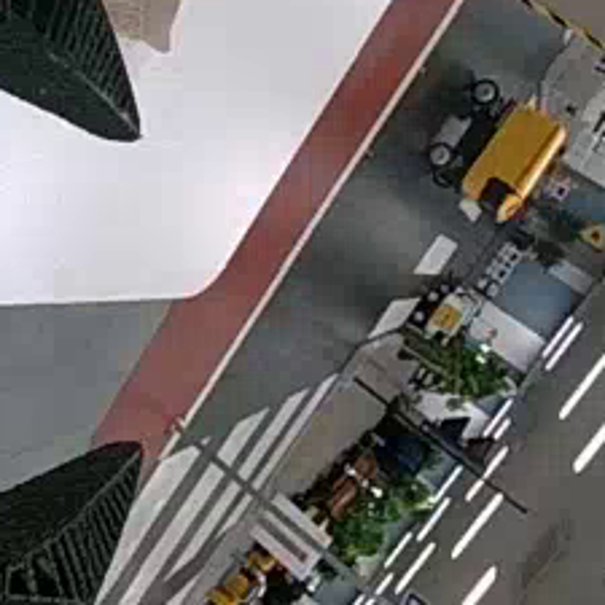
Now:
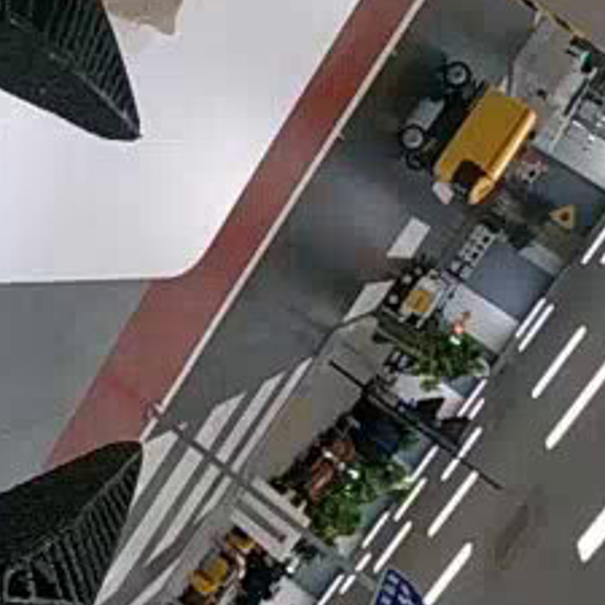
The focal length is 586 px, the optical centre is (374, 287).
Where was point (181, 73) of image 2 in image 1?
[193, 85]
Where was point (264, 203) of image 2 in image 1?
[290, 219]
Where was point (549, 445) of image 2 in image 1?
[577, 468]
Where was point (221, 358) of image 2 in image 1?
[245, 374]
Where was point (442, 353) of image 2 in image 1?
[468, 372]
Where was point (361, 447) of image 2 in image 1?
[385, 465]
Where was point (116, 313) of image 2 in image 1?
[139, 331]
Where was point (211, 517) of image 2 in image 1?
[231, 533]
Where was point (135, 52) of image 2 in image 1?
[143, 61]
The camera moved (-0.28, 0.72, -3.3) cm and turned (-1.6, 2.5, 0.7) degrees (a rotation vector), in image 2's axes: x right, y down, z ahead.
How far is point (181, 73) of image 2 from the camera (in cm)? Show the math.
Match in image 1: (193, 85)
Lens distortion: small
Without the rotation = (193, 85) rotated by (1.6, -2.5, -0.7) degrees = (160, 66)
Shift in x = 160 - 181 = -21 px
Pixels from centre = 160 - 374 = -214 px
Depth = (focal length × move right - pixels from centre × move ahead) / shift = (586 × (-0.28) - (-214) × (-3.3)) / (-21) = (-164.08 - 706.2) / (-21) = -870.28 / (-21) = 41.4 cm
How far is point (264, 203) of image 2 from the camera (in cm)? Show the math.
Match in image 1: (290, 219)
Lens distortion: small
Without the rotation = (290, 219) rotated by (1.6, -2.5, -0.7) degrees = (262, 203)
Shift in x = 262 - 264 = -2 px, too small to triangulate
Depth by eye ≈ 292.9 cm
